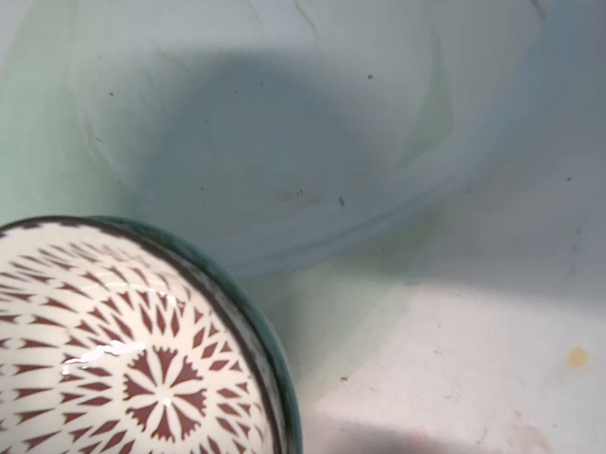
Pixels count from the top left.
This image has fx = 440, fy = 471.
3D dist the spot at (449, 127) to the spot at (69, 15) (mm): 162
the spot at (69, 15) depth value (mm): 199
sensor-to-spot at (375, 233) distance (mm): 164
